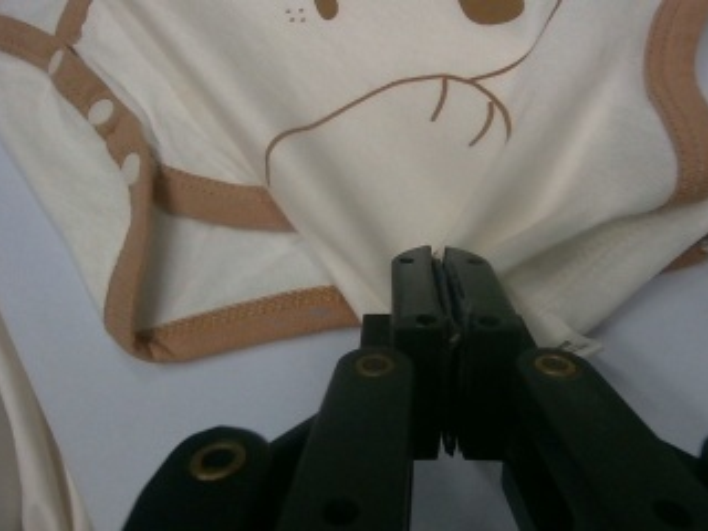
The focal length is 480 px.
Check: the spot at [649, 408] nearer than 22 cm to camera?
Yes.
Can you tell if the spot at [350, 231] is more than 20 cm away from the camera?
No.
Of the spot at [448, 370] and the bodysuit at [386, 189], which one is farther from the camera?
bodysuit at [386, 189]
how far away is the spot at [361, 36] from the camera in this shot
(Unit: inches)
5.8
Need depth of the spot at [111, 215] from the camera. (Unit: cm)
13.8
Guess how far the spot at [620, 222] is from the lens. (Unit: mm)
107
